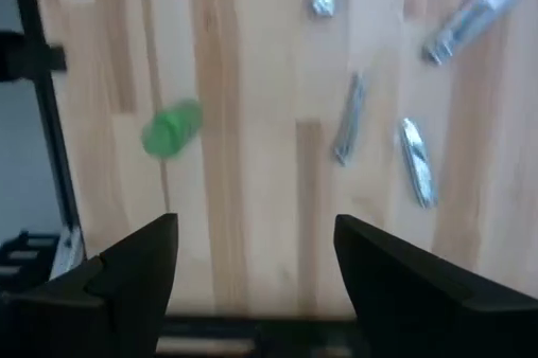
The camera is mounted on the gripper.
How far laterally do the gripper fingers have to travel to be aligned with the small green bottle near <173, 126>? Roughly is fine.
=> The side-to-side move that centers the gripper on the small green bottle near <173, 126> is 5 cm to the left.
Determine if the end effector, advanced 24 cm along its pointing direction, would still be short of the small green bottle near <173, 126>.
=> no
